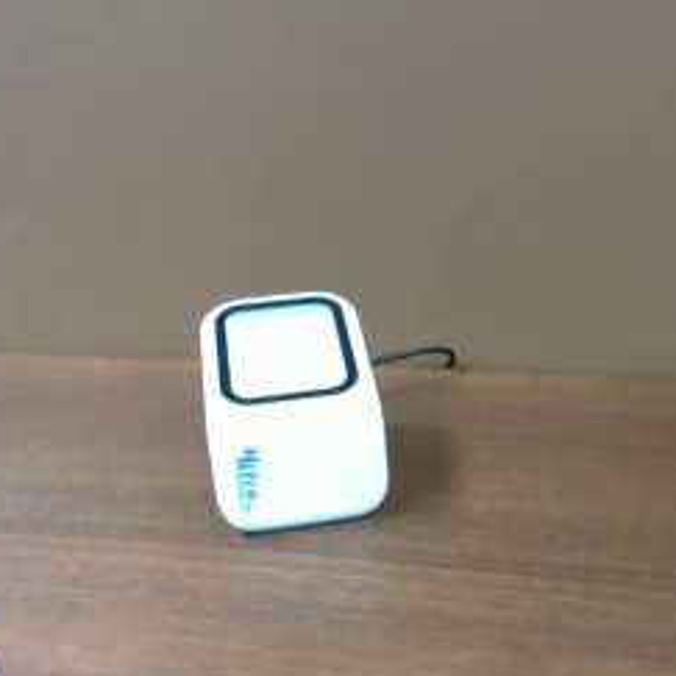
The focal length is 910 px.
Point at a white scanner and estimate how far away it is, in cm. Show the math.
Location: (293, 407)
Endpoints: (207, 421), (378, 397)
Apparent span = √((378 − 207)² + (421 − 397)²) = 173 px
Real span ≈ 8.9 cm
Depth = focal length × real span / apparent span = 910 × 8.9 / 173 = 46.8 cm
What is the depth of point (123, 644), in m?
0.40
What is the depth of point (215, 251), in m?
0.65
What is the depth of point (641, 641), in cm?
39.3
